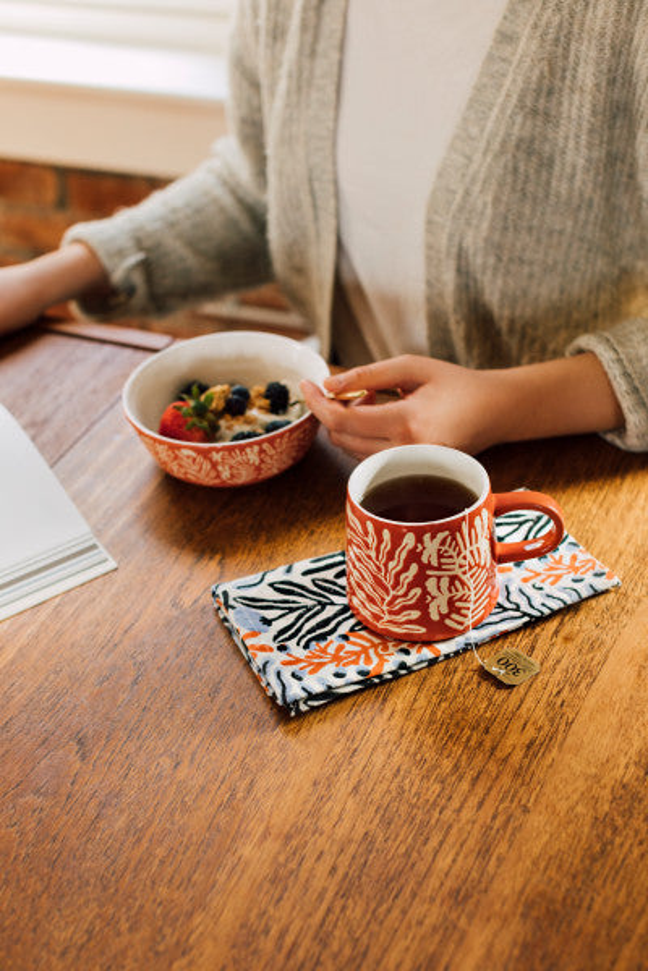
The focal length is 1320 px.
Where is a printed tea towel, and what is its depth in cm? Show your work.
Pixel: (358, 657)
Opposite edges: (238, 644), (611, 573)
Size in the image = √((611 − 238)² + (644 − 573)²) = 380 px
Actual size ≈ 22.7 cm
Distance from the camera = focal length × actual size ÷ size in the image = 1320 × 22.7 ÷ 380 = 78.9 cm
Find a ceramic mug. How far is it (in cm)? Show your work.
Pixel: (434, 547)
Opposite edges: (350, 606), (541, 492)
Size in the image = √((541 − 350)² + (606 − 492)²) = 222 px
Actual size ≈ 12.8 cm
Distance from the camera = focal length × actual size ÷ size in the image = 1320 × 12.8 ÷ 222 = 76.1 cm
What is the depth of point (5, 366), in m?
1.05
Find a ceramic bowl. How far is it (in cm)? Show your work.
Pixel: (222, 369)
Opposite edges: (128, 419), (328, 373)
Size in the image = √((328 − 128)² + (419 − 373)²) = 205 px
Actual size ≈ 14.7 cm
Distance from the camera = focal length × actual size ÷ size in the image = 1320 × 14.7 ÷ 205 = 94.7 cm
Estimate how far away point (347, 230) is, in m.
1.13
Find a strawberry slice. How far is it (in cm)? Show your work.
Pixel: (190, 418)
Opposite edges: (157, 429), (211, 411)
Size in the image = √((211 − 157)² + (429 − 411)²) = 57 px
Actual size ≈ 3.8 cm
Distance from the camera = focal length × actual size ÷ size in the image = 1320 × 3.8 ÷ 57 = 88.0 cm
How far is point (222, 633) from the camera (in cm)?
79.9
